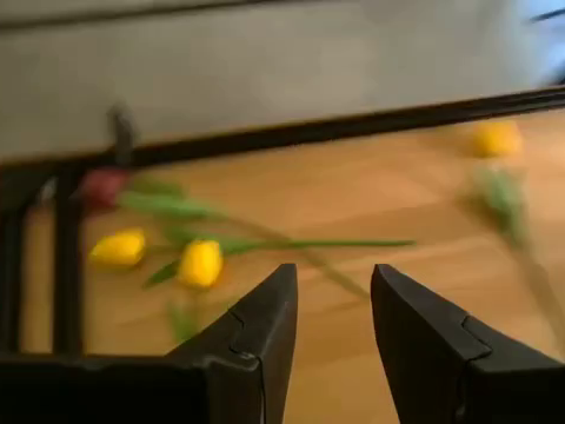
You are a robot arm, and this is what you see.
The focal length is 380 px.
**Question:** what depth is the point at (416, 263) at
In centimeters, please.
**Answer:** 41.0 cm

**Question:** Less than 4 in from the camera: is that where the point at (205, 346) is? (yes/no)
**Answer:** yes

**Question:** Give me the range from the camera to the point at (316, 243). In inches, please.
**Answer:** 16.1 in

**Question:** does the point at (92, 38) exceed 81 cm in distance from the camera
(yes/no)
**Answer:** yes

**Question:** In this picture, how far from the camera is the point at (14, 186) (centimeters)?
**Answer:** 39.0 cm

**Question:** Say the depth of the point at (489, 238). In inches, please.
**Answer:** 16.8 in

